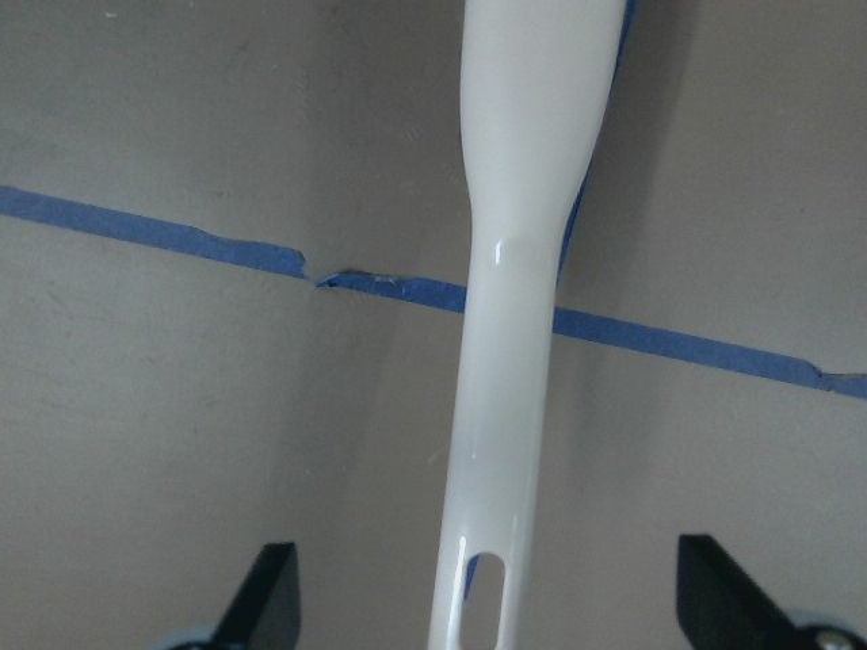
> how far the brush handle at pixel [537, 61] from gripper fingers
About 12.3 cm.
